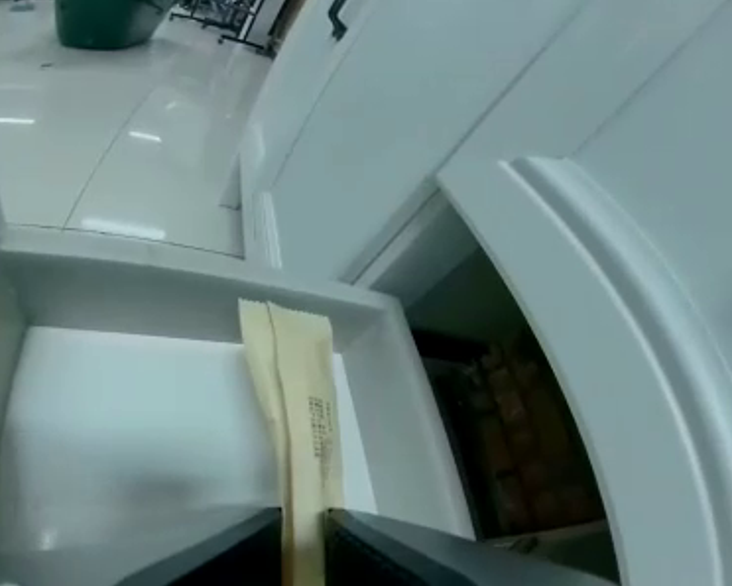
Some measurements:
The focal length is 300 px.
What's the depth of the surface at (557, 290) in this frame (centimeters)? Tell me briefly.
The camera is 9.9 cm from the surface at (557, 290).
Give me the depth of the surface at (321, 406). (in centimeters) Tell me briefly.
I'd say 11.5 cm.
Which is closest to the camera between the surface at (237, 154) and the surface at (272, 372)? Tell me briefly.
Going with the surface at (272, 372).
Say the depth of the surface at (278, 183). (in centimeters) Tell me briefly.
Somewhere near 37.4 cm.
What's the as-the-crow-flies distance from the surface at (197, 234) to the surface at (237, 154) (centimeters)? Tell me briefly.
That's roughly 21.0 cm.
